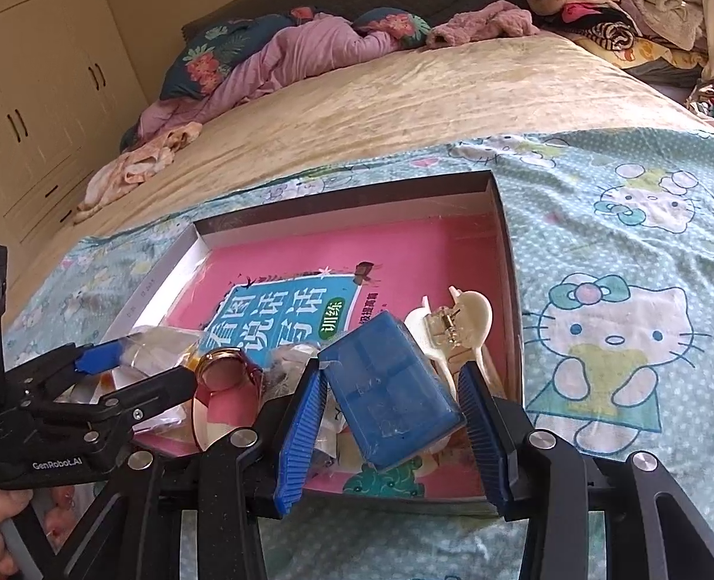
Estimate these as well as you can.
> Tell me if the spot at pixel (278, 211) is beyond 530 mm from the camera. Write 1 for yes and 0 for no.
0
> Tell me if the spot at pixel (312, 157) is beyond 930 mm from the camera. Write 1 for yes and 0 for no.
0
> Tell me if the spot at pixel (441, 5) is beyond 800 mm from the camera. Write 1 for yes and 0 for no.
1
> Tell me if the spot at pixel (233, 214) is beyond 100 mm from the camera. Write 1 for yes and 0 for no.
1
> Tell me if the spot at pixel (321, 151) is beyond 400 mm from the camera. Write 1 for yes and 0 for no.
1
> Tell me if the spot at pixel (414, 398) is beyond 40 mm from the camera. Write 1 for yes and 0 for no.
1
